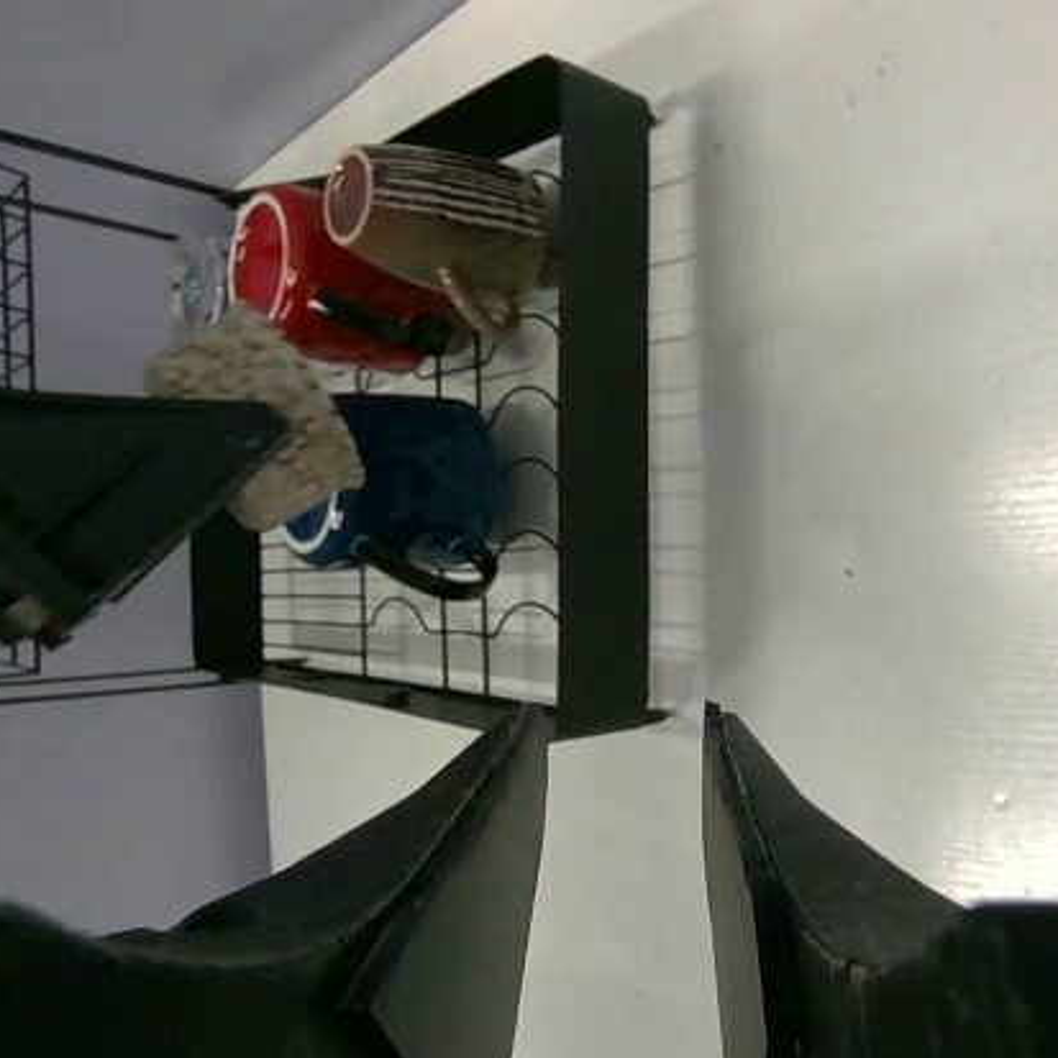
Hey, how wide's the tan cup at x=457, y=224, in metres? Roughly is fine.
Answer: About 0.06 metres across.
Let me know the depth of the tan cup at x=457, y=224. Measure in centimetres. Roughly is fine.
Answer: Looks like 45 centimetres.
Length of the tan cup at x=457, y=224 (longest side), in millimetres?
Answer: Around 99 millimetres long.
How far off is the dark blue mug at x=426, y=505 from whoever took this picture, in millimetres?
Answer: Roughly 481 millimetres.
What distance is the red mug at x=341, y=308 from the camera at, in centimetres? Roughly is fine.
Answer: 48 centimetres or so.
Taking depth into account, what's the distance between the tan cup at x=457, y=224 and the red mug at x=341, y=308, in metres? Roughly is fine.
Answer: About 0.08 metres apart.
